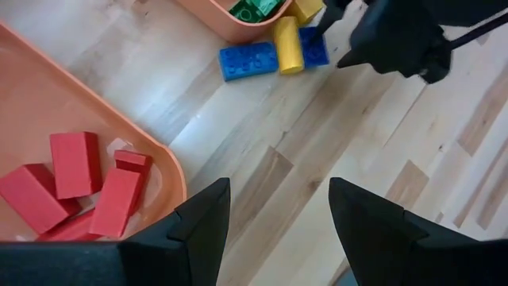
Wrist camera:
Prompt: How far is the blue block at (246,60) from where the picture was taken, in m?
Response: approximately 0.293 meters

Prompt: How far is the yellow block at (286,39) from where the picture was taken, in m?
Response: approximately 0.299 meters

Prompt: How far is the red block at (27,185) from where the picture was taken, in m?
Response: approximately 0.230 meters

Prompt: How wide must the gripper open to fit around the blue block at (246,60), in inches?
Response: approximately 1.3 inches

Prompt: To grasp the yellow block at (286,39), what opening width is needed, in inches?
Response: approximately 1.1 inches

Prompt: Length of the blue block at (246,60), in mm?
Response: approximately 65 millimeters

